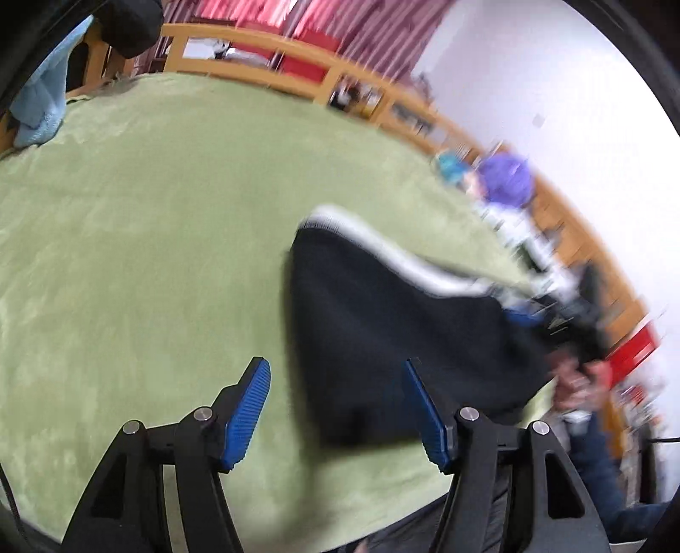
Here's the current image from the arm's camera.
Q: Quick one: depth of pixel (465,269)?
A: 501 mm
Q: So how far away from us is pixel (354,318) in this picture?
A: 226 mm
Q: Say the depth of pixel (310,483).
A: 147 mm
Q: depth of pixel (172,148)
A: 317 mm
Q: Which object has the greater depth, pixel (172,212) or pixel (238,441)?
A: Pixel (172,212)
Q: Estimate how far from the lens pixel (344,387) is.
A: 181 mm
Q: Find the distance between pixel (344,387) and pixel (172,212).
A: 254 mm
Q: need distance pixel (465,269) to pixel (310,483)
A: 492 mm
